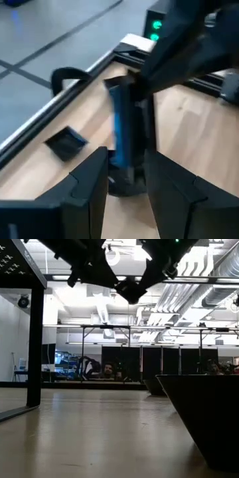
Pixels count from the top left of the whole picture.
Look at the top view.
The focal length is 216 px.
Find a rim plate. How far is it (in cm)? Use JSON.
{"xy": [66, 142], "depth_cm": 42.2}
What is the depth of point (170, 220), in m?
0.075
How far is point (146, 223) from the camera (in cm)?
33.2
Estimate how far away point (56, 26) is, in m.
2.823
